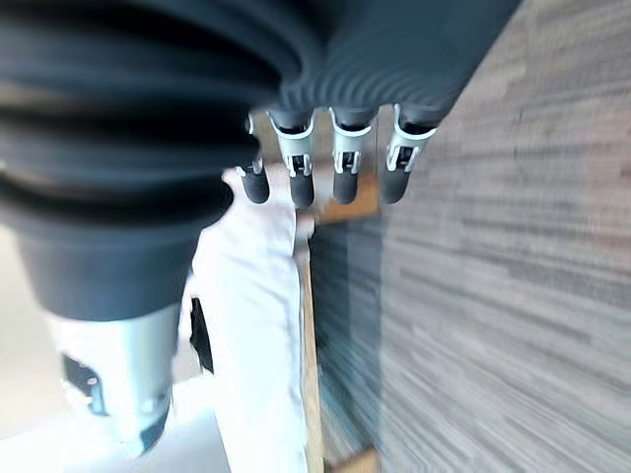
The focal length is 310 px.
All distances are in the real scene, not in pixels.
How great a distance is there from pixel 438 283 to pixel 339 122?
82.5 centimetres

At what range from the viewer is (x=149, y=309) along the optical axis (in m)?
0.112

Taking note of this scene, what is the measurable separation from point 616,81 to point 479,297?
0.475 m

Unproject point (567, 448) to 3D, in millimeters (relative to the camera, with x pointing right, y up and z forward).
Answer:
(557, -412, 644)

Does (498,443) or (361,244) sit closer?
(498,443)

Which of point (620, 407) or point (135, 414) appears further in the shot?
point (620, 407)

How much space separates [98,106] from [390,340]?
3.732 ft

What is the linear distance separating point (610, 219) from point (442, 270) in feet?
1.195

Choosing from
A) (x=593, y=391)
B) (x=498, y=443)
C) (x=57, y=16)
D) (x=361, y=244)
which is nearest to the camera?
(x=57, y=16)

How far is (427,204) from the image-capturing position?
2.746 feet

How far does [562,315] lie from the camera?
2.001 ft

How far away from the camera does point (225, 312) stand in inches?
33.69

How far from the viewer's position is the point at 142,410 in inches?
5.57

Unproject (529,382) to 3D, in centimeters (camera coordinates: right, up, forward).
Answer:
(50.9, -29.1, 69.3)

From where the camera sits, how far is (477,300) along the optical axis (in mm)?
766

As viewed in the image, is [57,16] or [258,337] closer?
[57,16]

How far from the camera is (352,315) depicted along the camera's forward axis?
4.160ft

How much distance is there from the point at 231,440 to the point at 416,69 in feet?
3.886

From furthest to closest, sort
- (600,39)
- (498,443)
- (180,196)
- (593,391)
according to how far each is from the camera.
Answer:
(498,443), (593,391), (600,39), (180,196)

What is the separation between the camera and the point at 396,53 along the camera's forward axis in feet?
0.236

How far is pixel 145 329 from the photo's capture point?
11.9cm

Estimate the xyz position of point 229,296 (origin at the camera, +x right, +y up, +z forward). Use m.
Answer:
(-0.193, -0.120, 0.840)

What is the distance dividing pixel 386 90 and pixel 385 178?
6.8 centimetres
